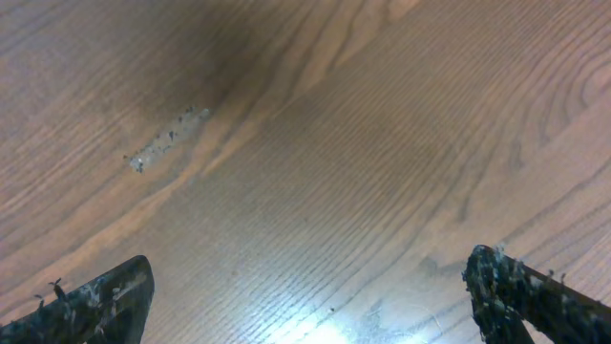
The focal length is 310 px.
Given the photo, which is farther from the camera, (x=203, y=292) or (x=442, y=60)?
(x=442, y=60)

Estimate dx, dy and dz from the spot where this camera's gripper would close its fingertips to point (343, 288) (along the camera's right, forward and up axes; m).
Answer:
(0.035, 0.173, -0.067)

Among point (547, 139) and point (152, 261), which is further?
point (547, 139)

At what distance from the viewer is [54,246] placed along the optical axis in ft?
0.844

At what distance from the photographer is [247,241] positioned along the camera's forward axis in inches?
10.50

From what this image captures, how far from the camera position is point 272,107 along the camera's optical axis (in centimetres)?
27.7

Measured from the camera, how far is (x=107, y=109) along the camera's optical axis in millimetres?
269

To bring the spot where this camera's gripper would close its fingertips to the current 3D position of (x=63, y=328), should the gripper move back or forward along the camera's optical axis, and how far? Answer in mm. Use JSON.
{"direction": "back", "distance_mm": 34}

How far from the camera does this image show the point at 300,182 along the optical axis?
0.896 feet

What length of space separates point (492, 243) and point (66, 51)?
416 millimetres

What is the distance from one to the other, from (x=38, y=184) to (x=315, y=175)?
0.774 ft

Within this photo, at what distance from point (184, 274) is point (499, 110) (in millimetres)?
321

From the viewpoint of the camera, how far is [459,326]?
0.886 feet

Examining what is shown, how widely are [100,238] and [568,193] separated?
0.421 metres

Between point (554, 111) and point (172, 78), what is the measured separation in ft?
1.168

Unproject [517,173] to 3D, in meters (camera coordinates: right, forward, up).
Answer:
(0.199, 0.284, -0.003)

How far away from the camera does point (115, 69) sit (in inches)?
10.70

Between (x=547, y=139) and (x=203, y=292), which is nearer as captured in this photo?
(x=203, y=292)

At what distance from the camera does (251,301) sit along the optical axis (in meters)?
0.263

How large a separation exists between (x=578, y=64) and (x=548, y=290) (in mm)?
337

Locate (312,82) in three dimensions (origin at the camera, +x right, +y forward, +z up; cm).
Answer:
(0.9, 28.1, 8.0)

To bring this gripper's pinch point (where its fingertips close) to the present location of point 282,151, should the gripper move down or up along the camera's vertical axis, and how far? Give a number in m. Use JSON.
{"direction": "up", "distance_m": 0.052}

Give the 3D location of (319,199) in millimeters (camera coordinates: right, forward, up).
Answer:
(15, 273, -25)

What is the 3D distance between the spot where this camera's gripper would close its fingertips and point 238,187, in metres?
0.185

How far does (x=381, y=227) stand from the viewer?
273 mm
